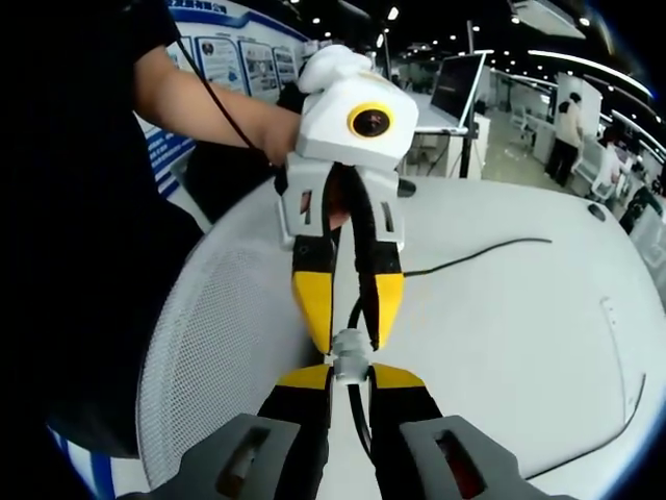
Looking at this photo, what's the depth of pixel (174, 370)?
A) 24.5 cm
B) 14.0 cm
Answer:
B
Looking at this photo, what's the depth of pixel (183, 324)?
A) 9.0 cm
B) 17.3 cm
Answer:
B
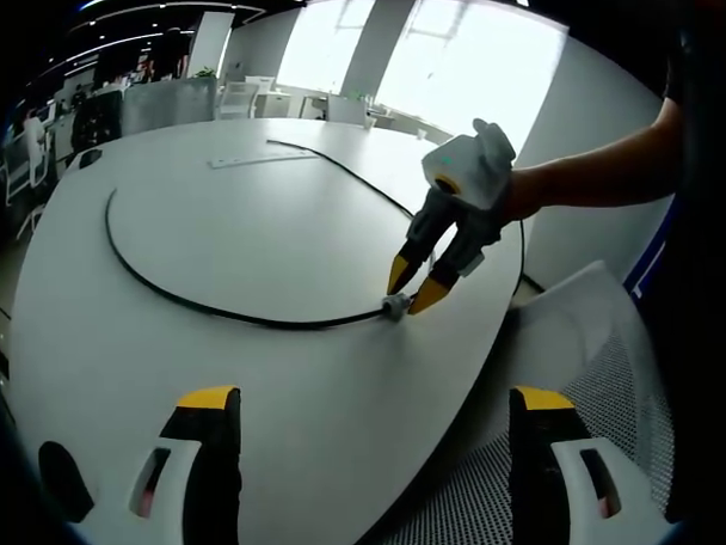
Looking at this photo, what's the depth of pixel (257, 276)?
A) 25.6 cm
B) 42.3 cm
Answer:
A
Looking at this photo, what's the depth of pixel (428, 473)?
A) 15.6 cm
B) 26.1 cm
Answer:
A
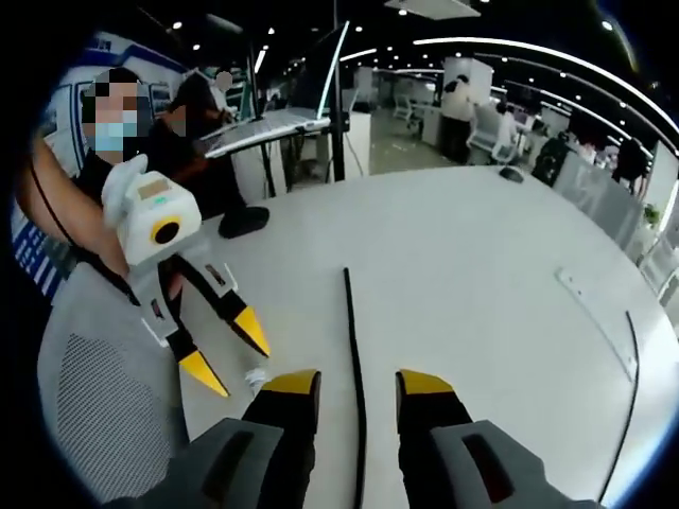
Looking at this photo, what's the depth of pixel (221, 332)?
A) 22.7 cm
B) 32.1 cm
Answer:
A
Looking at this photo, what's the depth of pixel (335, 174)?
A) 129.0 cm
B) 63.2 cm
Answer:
B
